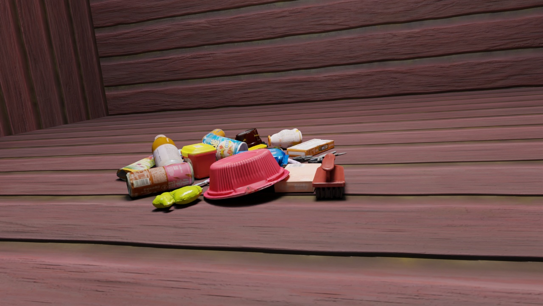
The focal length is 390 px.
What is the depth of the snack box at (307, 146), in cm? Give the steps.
Opposite edges: (289, 155), (333, 140)
True size across the view ≈ 14.4 cm
Apparent size = sqrt((333 - 289)^2 + (155 - 140)^2) = 46 px
Distance from the camera = focal length * true size / apparent size = 390 * 14.4 / 46 = 122.1 cm
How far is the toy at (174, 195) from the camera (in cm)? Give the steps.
Opposite edges: (152, 204), (202, 190)
True size across the view ≈ 10.7 cm
Apparent size = sqrt((202 - 152)^2 + (204 - 190)^2) = 52 px
Distance from the camera = focal length * true size / apparent size = 390 * 10.7 / 52 = 80.2 cm
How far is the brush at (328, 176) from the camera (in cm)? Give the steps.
Opposite edges: (328, 153), (328, 199)
True size across the view ≈ 9.6 cm
Apparent size = 199 - 153 = 46 px
Distance from the camera = focal length * true size / apparent size = 390 * 9.6 / 46 = 81.4 cm
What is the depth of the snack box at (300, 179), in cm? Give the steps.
Opposite edges: (275, 191), (321, 164)
True size across the view ≈ 12.1 cm
Apparent size = sqrt((321 - 275)^2 + (191 - 164)^2) = 53 px
Distance from the camera = focal length * true size / apparent size = 390 * 12.1 / 53 = 89.0 cm
